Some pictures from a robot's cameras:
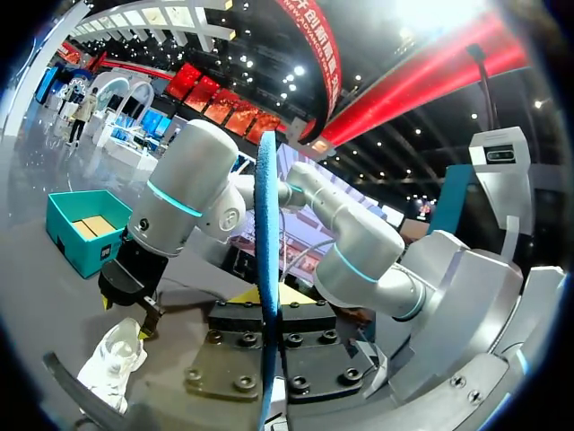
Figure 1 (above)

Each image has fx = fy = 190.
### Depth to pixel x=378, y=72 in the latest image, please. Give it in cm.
Roughly 343 cm from the viewpoint.

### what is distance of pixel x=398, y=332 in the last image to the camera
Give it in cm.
That's 35 cm.

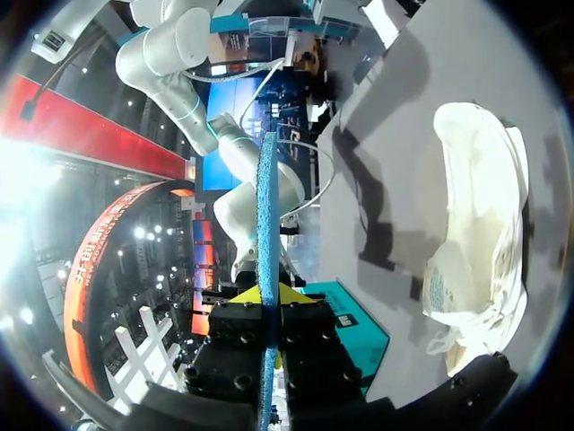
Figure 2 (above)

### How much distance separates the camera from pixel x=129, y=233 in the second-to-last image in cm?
That's 20 cm.

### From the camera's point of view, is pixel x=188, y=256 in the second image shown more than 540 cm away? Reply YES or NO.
YES

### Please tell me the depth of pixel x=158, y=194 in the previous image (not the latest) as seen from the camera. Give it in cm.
20 cm, roughly.

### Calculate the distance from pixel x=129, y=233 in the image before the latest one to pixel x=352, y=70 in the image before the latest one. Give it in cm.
Approximately 595 cm.

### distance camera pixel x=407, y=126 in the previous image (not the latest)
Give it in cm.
I'd estimate 474 cm.

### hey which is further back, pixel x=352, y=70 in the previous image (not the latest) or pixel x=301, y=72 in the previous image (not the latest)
Pixel x=301, y=72 in the previous image (not the latest) is the farther one.

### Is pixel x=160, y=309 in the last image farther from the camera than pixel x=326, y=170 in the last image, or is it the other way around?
Pixel x=160, y=309 in the last image is deeper.

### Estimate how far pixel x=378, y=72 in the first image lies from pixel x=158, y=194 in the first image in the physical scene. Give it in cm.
About 563 cm, straight-line.

